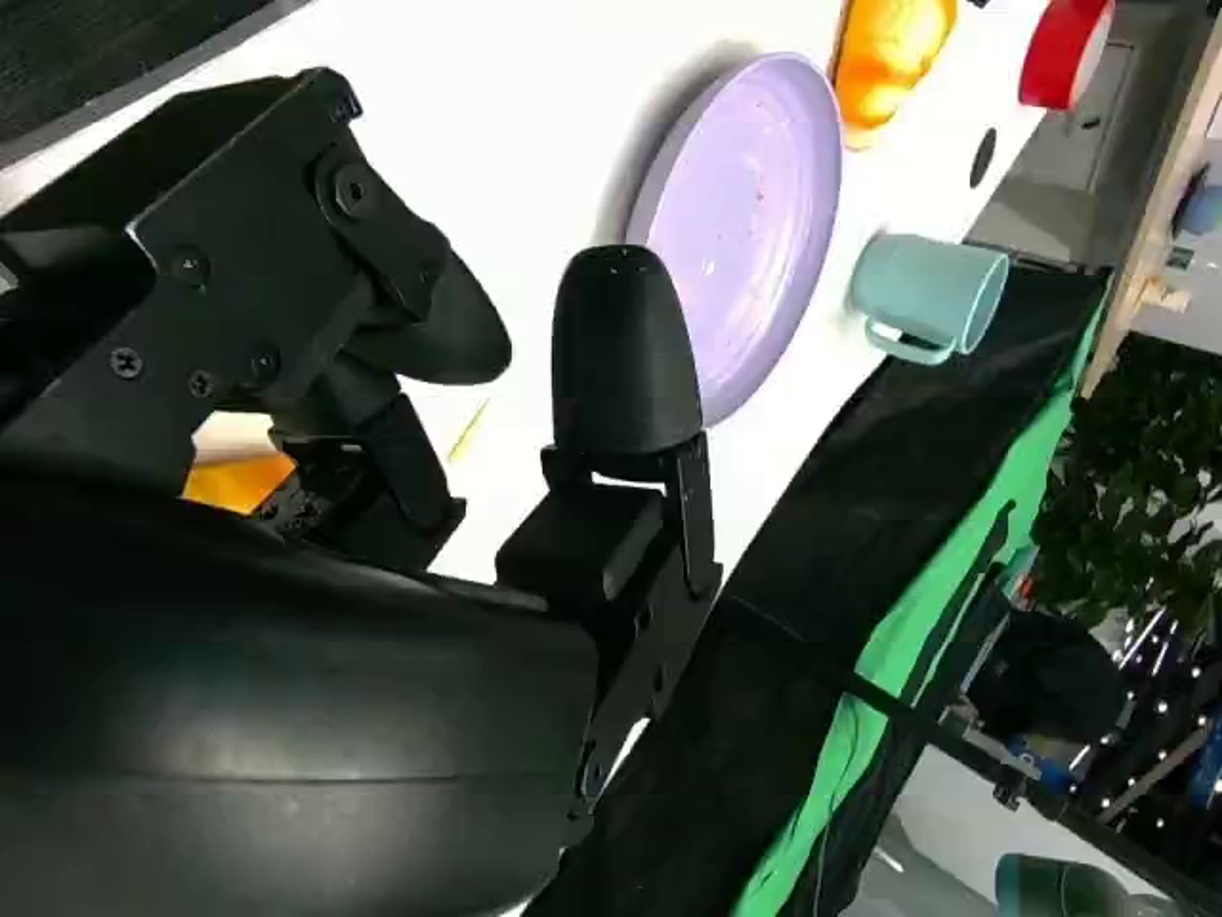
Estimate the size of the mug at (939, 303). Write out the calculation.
Physical size ≈ 11.4 cm
Edge pixels: (850, 285), (994, 314)
Apparent size = √((994 - 850)² + (314 - 285)²) = 147 px
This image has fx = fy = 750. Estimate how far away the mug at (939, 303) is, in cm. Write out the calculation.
Distance = focal length · physical size / apparent size = 750 · 11.4 / 147 = 58.2 cm
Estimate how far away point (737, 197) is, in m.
0.396
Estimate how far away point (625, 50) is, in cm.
29.2
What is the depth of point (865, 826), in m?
1.088
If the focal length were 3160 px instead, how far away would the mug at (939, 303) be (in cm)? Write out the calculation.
Distance = focal length · physical size / apparent size = 3160 · 11.4 / 147 = 245.1 cm
